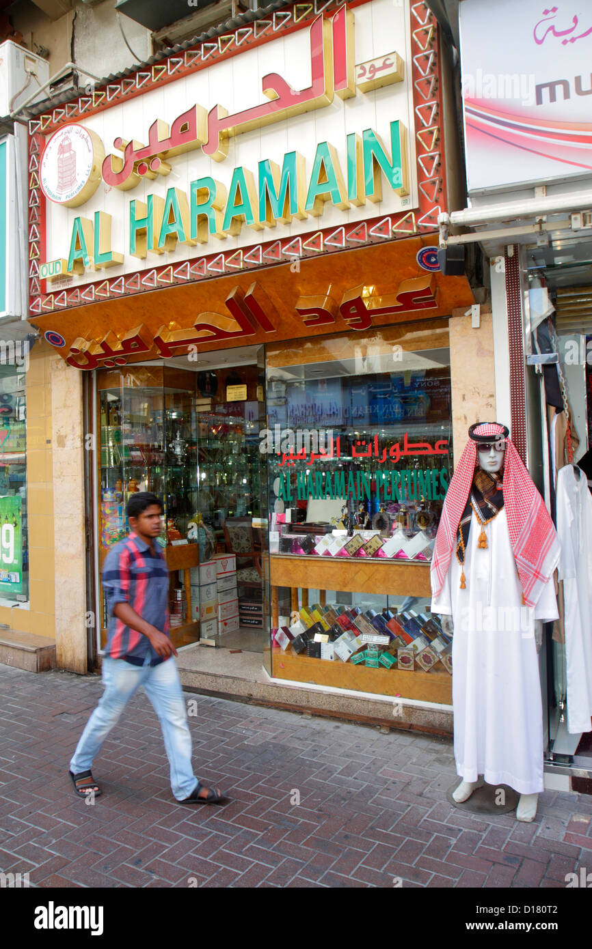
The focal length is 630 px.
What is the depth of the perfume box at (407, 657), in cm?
503.5
